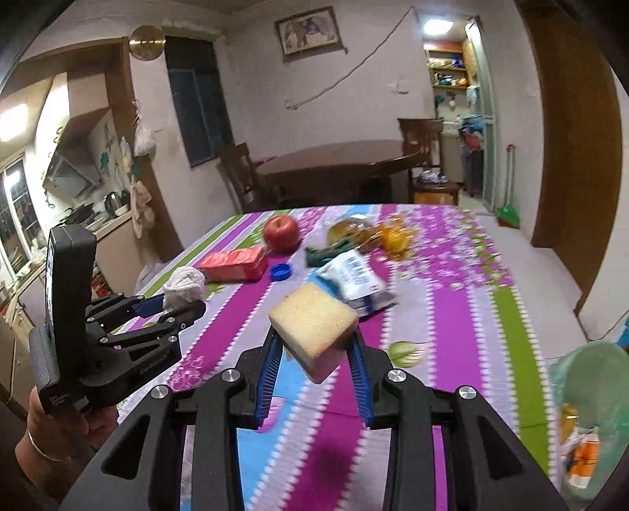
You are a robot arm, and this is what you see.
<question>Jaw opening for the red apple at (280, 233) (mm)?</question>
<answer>75mm.</answer>
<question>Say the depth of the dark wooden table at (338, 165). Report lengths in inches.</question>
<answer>45.4in.</answer>
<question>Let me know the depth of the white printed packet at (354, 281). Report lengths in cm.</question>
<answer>31.3cm.</answer>
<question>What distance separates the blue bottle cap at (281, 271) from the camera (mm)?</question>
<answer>433mm.</answer>
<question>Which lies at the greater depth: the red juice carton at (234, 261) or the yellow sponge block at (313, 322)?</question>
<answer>The red juice carton.</answer>
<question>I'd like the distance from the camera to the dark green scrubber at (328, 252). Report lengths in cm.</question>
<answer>41.6cm.</answer>
